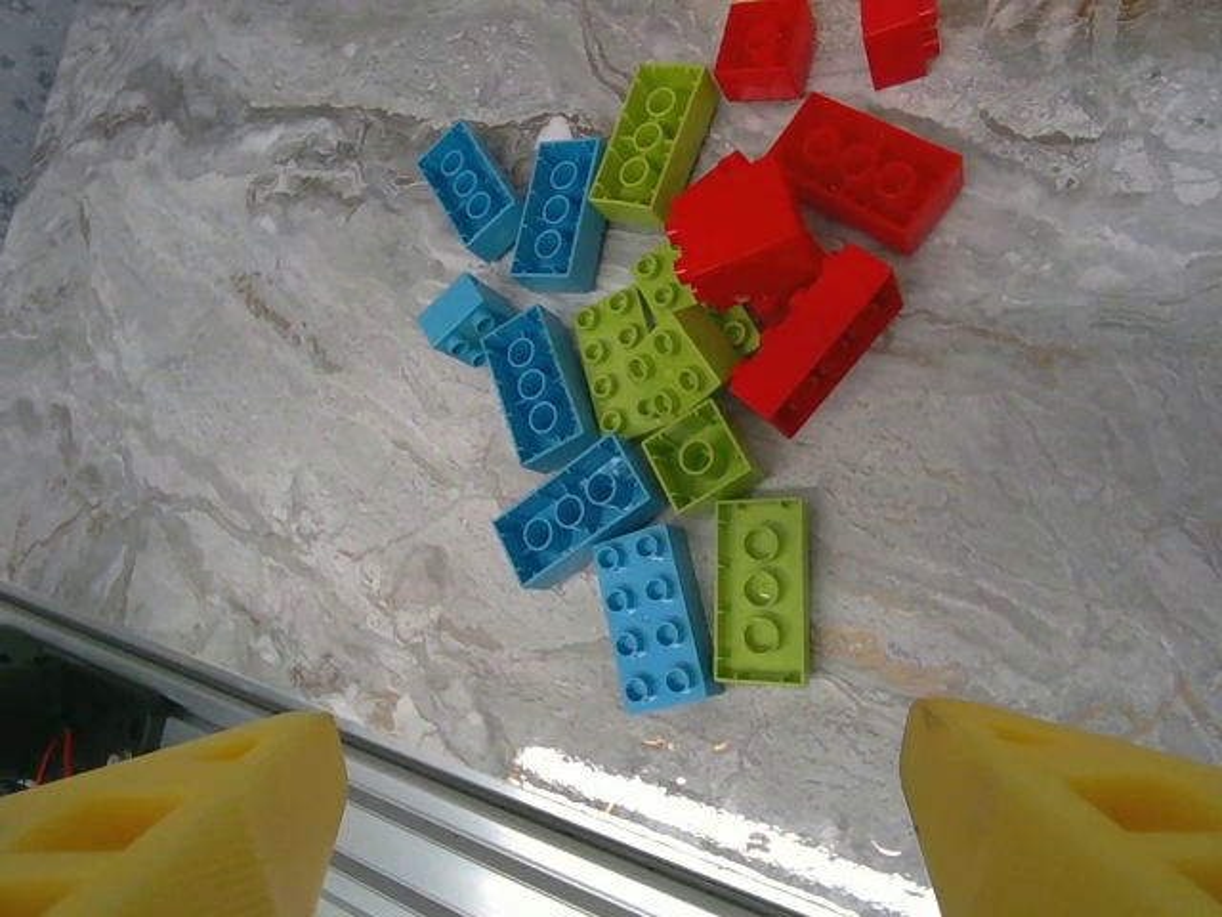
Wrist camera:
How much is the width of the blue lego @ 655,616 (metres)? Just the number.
0.036

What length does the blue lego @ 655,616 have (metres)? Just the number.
0.062

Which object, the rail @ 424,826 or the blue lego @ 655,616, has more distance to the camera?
rail

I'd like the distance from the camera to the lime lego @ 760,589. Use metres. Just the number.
0.265

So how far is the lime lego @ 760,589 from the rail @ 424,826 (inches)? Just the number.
7.2

